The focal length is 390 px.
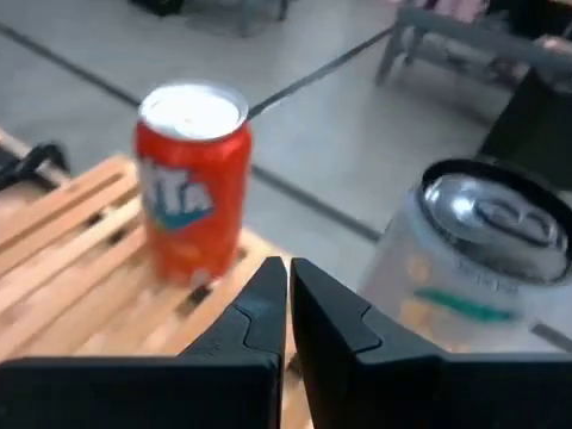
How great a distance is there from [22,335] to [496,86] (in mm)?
2880

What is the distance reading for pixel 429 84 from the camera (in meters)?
2.909

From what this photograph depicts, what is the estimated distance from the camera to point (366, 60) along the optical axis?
3.060m

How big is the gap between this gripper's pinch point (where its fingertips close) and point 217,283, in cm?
17.6

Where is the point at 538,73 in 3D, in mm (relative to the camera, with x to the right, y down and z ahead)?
(1187, -668, 1888)

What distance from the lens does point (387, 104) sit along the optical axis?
2611 millimetres

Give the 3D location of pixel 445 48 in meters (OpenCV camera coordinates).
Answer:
(1.103, -1.159, 2.744)

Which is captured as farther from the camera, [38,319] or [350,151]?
[350,151]

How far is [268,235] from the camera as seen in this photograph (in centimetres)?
165.5

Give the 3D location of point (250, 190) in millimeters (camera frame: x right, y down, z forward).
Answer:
(-170, -117, 1829)

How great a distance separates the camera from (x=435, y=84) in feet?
9.591

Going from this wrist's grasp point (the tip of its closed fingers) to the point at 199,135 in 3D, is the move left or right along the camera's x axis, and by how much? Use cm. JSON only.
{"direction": "left", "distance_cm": 4.5}

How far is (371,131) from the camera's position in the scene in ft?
7.696

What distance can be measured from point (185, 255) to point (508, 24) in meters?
2.787

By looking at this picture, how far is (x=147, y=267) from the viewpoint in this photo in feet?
0.881

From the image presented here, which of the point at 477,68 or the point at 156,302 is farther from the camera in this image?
the point at 477,68

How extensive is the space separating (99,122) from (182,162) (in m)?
2.117

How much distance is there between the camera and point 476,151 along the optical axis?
2.352m

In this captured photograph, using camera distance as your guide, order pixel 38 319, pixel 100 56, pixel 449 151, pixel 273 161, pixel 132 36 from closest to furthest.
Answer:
pixel 38 319
pixel 273 161
pixel 449 151
pixel 100 56
pixel 132 36

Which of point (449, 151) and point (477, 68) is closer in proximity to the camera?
point (449, 151)

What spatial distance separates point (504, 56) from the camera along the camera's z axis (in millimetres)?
2258

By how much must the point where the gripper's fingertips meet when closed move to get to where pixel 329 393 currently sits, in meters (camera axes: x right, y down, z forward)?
(0.005, 0.016, -0.038)

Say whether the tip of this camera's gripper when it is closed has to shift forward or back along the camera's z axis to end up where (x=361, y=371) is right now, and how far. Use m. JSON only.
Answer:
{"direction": "back", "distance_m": 0.054}

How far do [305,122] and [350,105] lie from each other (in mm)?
401

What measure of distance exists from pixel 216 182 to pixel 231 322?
5.43 inches

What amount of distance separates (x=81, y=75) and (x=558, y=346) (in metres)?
2.773

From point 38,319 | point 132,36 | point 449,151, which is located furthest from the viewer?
point 132,36
